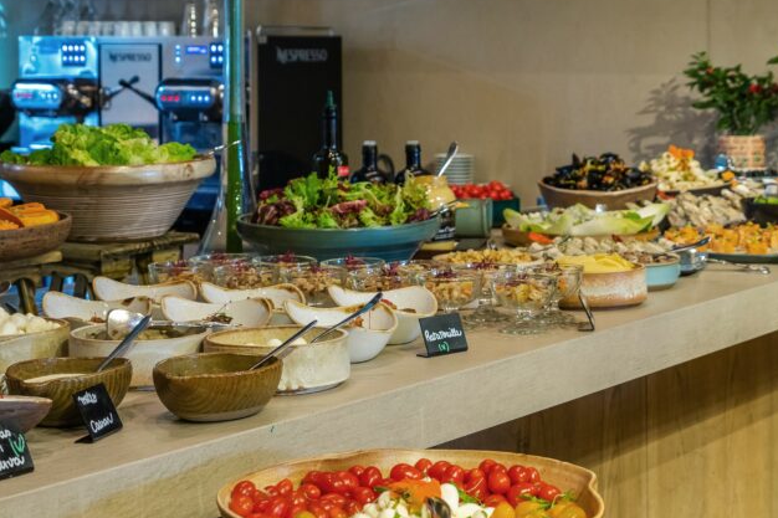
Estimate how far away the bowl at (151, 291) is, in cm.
266.0
